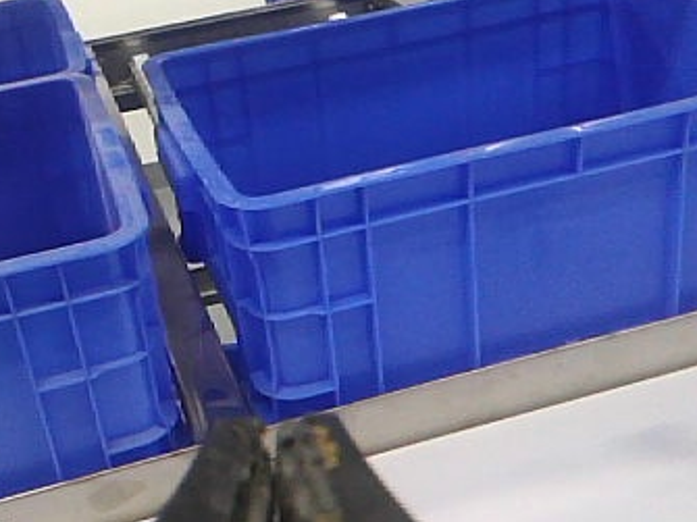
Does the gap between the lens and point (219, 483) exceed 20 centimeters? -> No
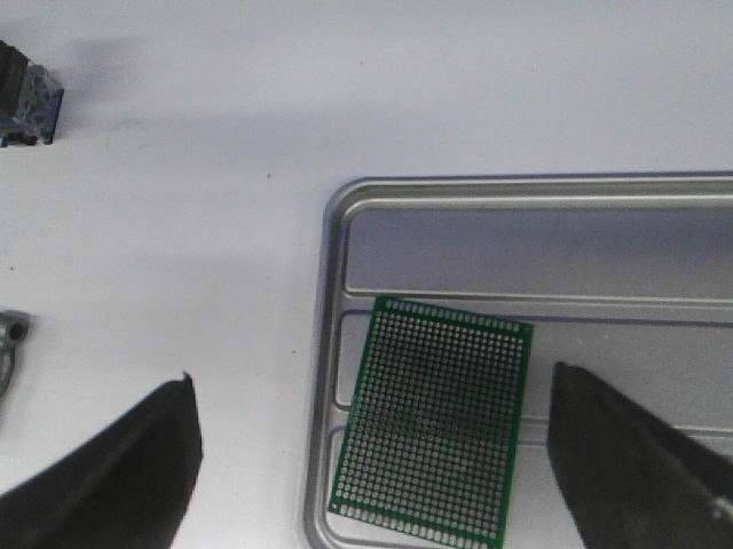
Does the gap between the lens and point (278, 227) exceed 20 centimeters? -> Yes
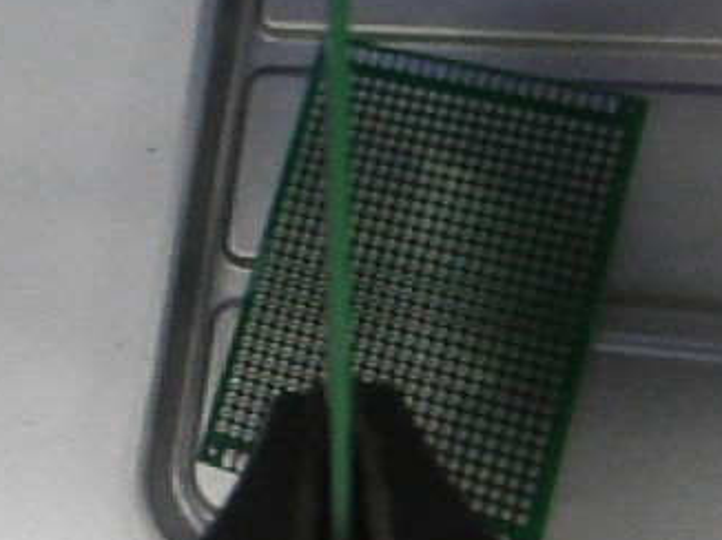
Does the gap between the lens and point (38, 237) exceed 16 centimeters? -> Yes
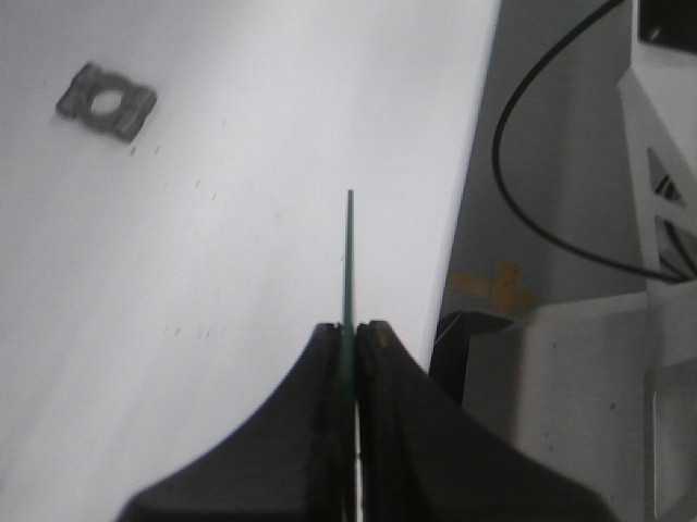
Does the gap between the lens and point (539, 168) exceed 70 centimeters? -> Yes
